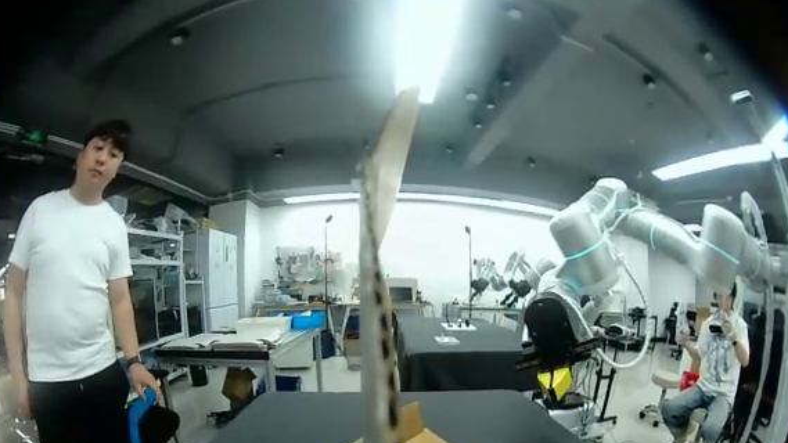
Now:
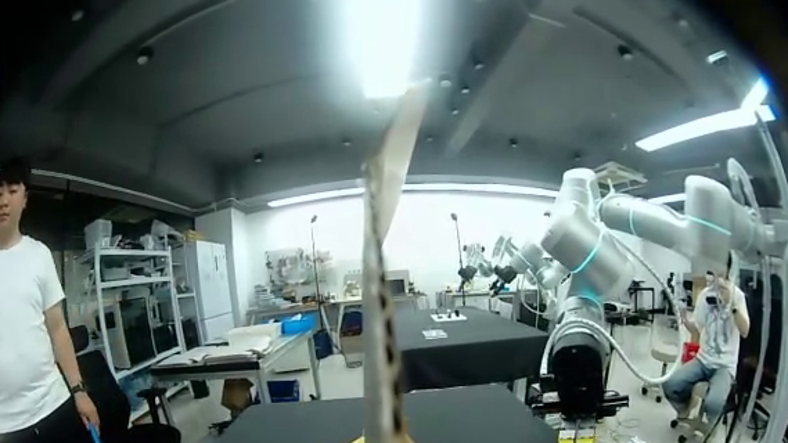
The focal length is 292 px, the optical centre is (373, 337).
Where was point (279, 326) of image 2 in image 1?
[288, 319]
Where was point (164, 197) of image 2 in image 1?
[181, 182]
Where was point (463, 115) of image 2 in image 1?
[486, 130]
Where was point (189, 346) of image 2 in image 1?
[192, 333]
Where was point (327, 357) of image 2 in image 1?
[329, 358]
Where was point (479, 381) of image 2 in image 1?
[486, 387]
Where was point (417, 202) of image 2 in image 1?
[432, 212]
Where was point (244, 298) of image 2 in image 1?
[251, 291]
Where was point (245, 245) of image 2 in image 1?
[257, 239]
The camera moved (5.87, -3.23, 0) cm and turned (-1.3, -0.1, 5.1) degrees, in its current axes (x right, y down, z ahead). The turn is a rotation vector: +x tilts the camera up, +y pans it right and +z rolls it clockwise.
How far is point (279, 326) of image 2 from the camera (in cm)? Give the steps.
Same point in image 1: (288, 319)
Lens distortion: small
Without the rotation = (288, 319) rotated by (1.3, 0.1, -5.1) degrees = (287, 320)
Shift in x = 287 - 279 = 8 px, too small to triangulate
Estimated depth ~ 186.7 cm
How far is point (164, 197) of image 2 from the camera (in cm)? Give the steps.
Same point in image 1: (181, 182)
Lens distortion: too large to triangulate
Estimated depth ~ 291.4 cm
